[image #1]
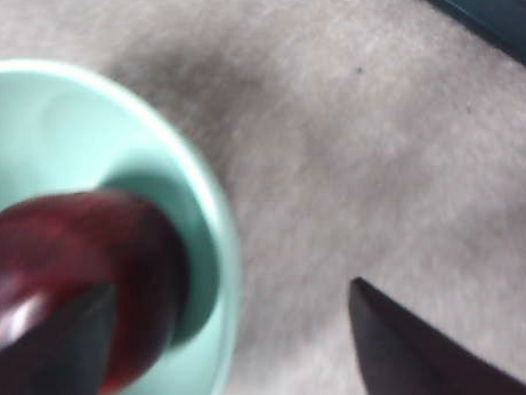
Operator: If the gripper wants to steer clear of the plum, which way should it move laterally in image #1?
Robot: right
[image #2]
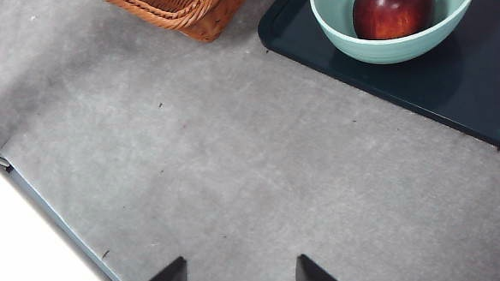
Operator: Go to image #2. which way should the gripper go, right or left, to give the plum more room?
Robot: left
